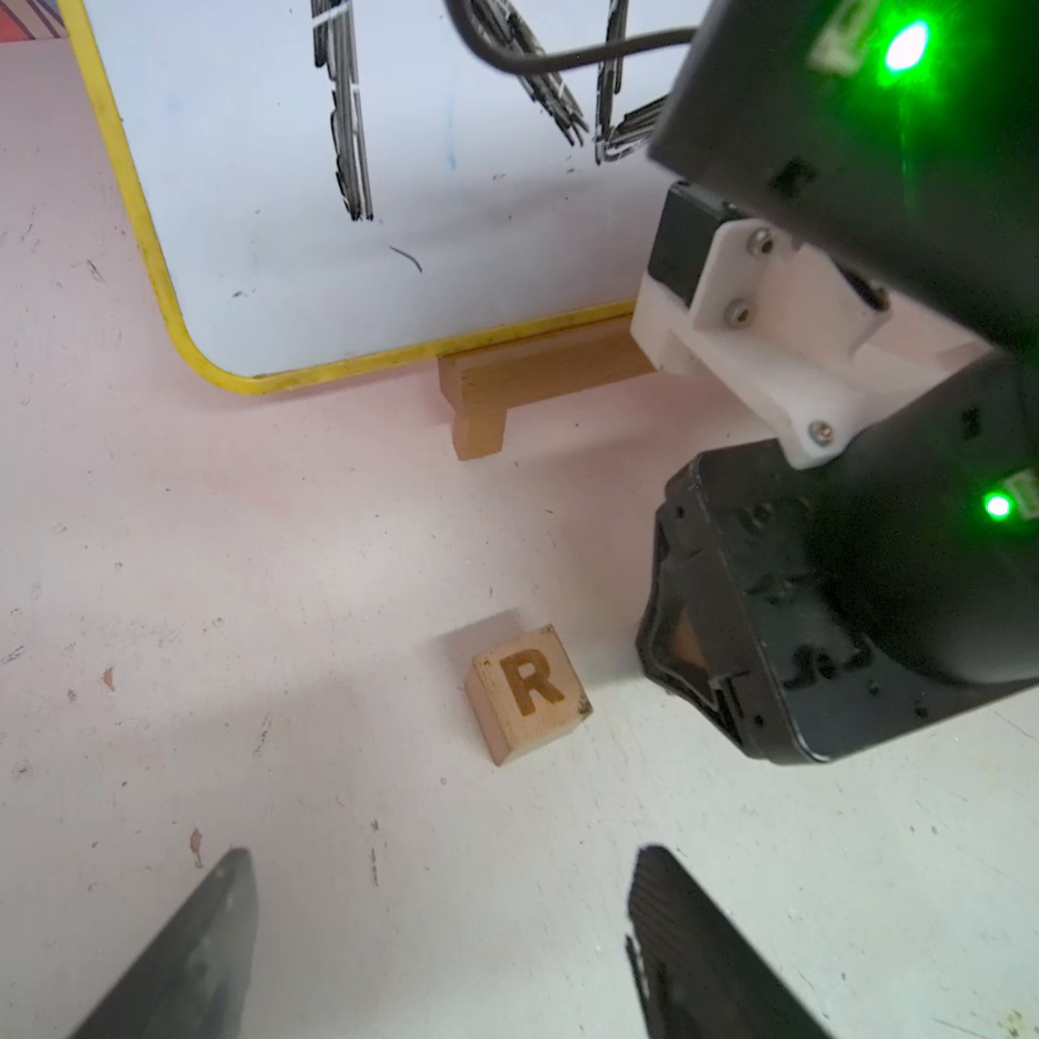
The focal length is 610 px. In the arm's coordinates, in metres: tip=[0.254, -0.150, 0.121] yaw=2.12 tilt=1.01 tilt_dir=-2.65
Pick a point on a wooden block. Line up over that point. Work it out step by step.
Wooden block: pixel (523, 685)
Where the gripper would land: (409, 906)
Gap right in the picture ≈ 0.032 m
Gap up in the picture ≈ 0.056 m
Picture right, in the arm's axes = (cos(yaw), sin(yaw)) = (cos(2.12), sin(2.12)) = (-0.522, 0.853)
Picture up, in the arm's axes = (-sin(yaw), cos(yaw)) = (-0.853, -0.522)
Move = gap right × picture right + gap up × picture up = 0.032 × (-0.522, 0.853) + 0.056 × (-0.853, -0.522) = (-0.064, -0.002) m
New position = tip + move = (0.254, -0.150) + (-0.064, -0.002) = (0.190, -0.152) m
Distance to move = √((-0.064)² + (-0.002)²) = 0.064 m
Lined up already (within 0.02 m)? 0.064 ≥ 0.02, so no
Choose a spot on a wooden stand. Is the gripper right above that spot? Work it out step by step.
Wooden stand: pixel (529, 370)
Where the gripper would land: (409, 906)
Gap right in the picture ≈ 0.034 m
Gap up in the picture ≈ 0.151 m
Picture right, in the arm's axes = (cos(yaw), sin(yaw)) = (cos(2.12), sin(2.12)) = (-0.522, 0.853)
Picture up, in the arm's axes = (-sin(yaw), cos(yaw)) = (-0.853, -0.522)
Move = gap right × picture right + gap up × picture up = 0.034 × (-0.522, 0.853) + 0.151 × (-0.853, -0.522) = (-0.147, -0.050) m
New position = tip + move = (0.254, -0.150) + (-0.147, -0.050) = (0.107, -0.200) m
Distance to move = √((-0.147)² + (-0.050)²) = 0.155 m
Lined up (within 0.02 m)? 0.155 ≥ 0.02, so no
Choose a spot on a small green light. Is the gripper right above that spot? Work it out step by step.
Small green light: pixel (906, 51)
Where the gripper would land: (409, 906)
Gap right in the picture ≈ 0.039 m
Gap up in the picture ≈ 0.068 m
Picture right, in the arm's axes = (cos(yaw), sin(yaw)) = (cos(2.12), sin(2.12)) = (-0.522, 0.853)
Picture up, in the arm's axes = (-sin(yaw), cos(yaw)) = (-0.853, -0.522)
Move = gap right × picture right + gap up × picture up = 0.039 × (-0.522, 0.853) + 0.068 × (-0.853, -0.522) = (-0.078, -0.002) m
New position = tip + move = (0.254, -0.150) + (-0.078, -0.002) = (0.176, -0.152) m
Distance to move = √((-0.078)² + (-0.002)²) = 0.078 m
Lined up (within 0.02 m)? 0.078 ≥ 0.02, so no
